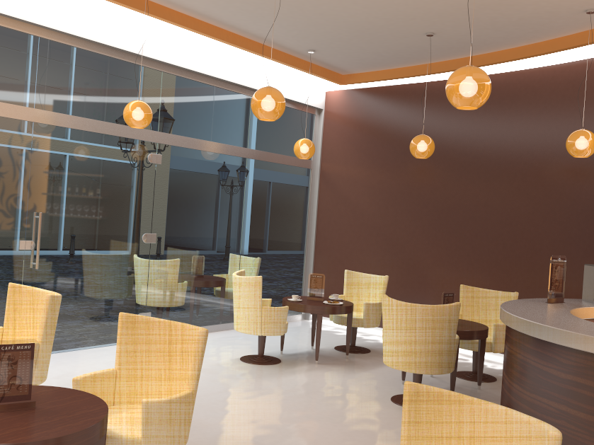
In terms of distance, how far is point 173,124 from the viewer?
317 inches

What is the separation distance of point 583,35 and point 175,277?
570 cm

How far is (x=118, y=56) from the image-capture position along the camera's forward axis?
7.33 metres

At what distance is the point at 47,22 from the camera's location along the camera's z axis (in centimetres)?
655

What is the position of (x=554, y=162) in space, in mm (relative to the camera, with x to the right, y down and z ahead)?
(3169, -740, 7734)

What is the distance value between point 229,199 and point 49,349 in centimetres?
458

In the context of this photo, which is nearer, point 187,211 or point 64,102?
point 64,102

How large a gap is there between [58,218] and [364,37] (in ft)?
14.0

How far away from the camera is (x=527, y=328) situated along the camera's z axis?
427 centimetres

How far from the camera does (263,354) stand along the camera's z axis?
730 cm

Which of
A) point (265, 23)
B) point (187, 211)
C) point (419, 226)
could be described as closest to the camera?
point (265, 23)

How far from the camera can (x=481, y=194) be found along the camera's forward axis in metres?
8.52

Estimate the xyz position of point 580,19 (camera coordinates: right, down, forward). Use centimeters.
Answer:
(302, -217, 669)

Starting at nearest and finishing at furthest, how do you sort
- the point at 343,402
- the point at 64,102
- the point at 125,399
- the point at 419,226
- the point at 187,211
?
the point at 125,399, the point at 343,402, the point at 64,102, the point at 187,211, the point at 419,226

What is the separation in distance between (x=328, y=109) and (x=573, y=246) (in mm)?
4530

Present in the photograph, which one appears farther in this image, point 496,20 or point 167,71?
point 167,71

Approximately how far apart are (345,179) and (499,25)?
371cm

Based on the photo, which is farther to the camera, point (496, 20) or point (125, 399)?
point (496, 20)

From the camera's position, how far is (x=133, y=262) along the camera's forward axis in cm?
769

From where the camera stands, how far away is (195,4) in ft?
23.1

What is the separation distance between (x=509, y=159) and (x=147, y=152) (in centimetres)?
465

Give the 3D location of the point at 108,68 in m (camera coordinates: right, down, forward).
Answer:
(-2.18, -1.79, 7.25)

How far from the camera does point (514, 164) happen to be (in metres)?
8.17
